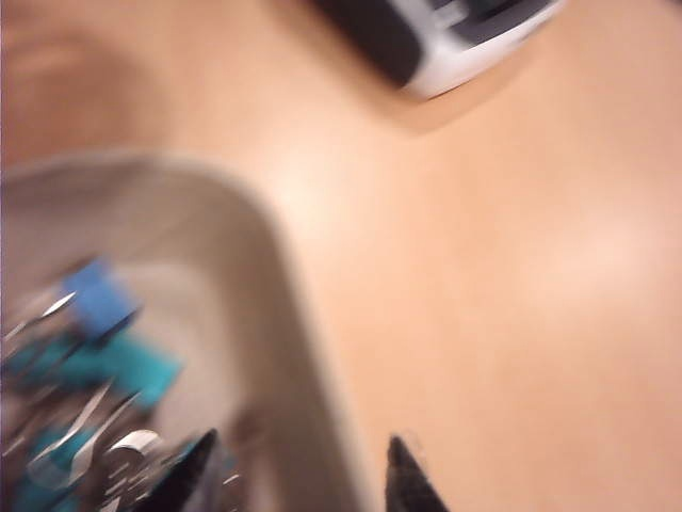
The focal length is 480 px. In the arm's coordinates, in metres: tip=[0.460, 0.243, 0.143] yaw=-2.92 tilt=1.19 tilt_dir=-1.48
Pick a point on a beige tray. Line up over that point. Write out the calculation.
Beige tray: pixel (183, 234)
Where the gripper would land: (237, 506)
Error right in the picture ≈ -0.037 m
Error up in the picture ≈ 0.088 m
Picture right, in the arm's axes = (cos(yaw), sin(yaw)) = (cos(-2.92), sin(-2.92)) = (-0.976, -0.220)
Picture up, in the arm's axes = (-sin(yaw), cos(yaw)) = (0.220, -0.976)
Move = error right × picture right + error up × picture up = -0.037 × (-0.976, -0.220) + 0.088 × (0.220, -0.976) = (0.055, -0.078) m
New position = tip + move = (0.460, 0.243) + (0.055, -0.078) = (0.515, 0.165) m
Distance to move = √(0.055² + (-0.078)²) = 0.095 m
Lined up already (within 0.02 m)? 0.095 ≥ 0.02, so no
